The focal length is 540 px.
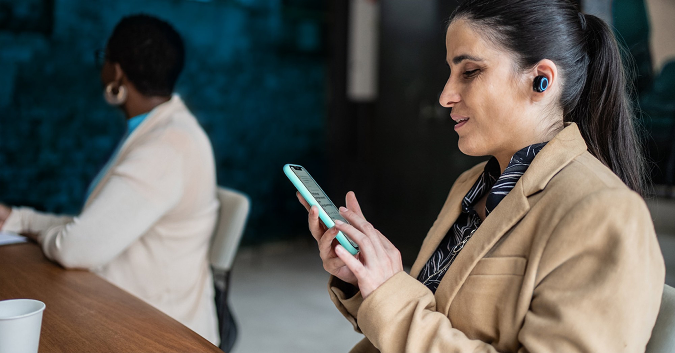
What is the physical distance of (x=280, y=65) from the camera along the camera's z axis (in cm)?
417

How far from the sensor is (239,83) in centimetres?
397

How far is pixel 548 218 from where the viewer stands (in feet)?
2.50

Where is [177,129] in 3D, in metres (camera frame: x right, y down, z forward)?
(-0.47, -0.14, 1.58)

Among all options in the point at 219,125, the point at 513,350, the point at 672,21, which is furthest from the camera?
the point at 219,125

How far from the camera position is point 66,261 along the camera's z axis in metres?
1.33

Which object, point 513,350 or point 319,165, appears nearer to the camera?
point 513,350

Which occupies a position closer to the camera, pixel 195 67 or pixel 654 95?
pixel 654 95

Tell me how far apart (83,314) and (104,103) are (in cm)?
263

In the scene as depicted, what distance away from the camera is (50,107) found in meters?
3.18

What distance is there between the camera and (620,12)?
2.45 m

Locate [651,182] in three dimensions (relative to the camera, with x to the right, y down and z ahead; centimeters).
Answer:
(61, 1, 105)

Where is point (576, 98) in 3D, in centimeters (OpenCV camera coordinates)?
(41, -13, 92)

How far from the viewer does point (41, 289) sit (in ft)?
3.80

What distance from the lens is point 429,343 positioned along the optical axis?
774 mm

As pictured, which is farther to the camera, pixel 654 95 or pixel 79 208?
pixel 79 208

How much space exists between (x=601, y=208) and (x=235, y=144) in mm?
3518

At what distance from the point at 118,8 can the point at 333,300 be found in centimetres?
294

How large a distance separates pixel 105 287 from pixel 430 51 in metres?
2.71

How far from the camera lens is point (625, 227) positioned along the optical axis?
0.67 meters

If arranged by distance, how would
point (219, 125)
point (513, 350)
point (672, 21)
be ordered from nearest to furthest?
1. point (513, 350)
2. point (672, 21)
3. point (219, 125)

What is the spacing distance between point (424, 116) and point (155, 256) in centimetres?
232
